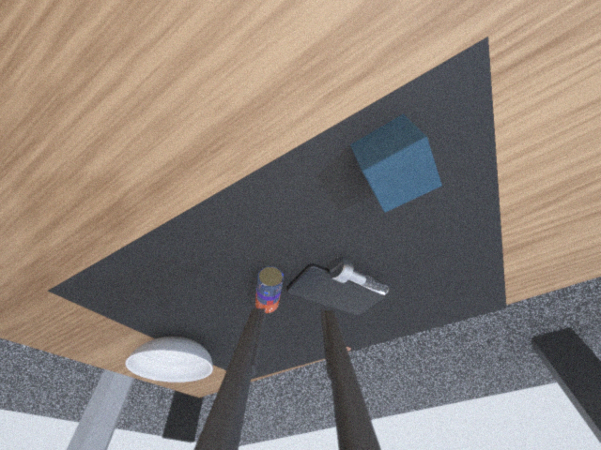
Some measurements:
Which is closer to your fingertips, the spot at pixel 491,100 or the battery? battery
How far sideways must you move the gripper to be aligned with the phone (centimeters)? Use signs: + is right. +5.1
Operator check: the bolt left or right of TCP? right
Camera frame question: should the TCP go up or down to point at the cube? up
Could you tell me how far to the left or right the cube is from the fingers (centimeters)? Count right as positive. +7.7
